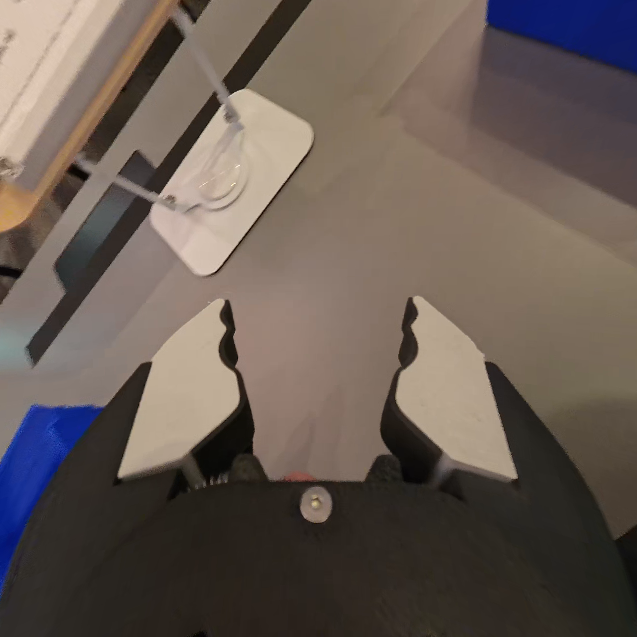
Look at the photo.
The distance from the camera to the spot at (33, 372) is 44.4 cm.
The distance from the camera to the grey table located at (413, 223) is 25.8 cm.
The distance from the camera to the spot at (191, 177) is 36.7 cm.
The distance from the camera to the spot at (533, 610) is 3.8 cm.
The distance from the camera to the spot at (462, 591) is 3.9 cm.
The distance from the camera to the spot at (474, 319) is 22.8 cm.
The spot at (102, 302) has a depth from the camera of 40.7 cm.
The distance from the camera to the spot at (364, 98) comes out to 29.6 cm.
